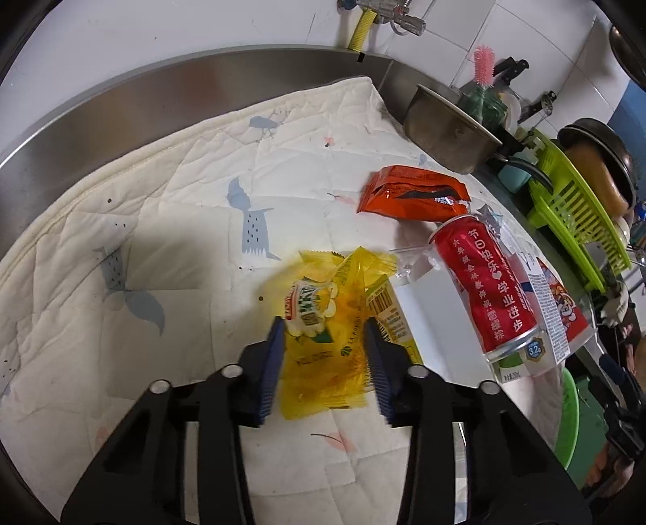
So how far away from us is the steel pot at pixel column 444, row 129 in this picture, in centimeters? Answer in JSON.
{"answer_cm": 32.1}
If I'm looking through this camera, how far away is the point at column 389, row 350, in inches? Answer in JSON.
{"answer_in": 3.5}
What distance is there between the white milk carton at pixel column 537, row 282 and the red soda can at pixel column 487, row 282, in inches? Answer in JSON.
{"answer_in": 2.9}
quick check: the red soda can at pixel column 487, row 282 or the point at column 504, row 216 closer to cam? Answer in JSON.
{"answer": "red soda can at pixel column 487, row 282"}
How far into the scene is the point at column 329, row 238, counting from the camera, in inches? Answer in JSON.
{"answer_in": 7.9}
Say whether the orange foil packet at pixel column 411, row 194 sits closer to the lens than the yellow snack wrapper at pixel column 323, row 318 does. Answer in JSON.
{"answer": false}
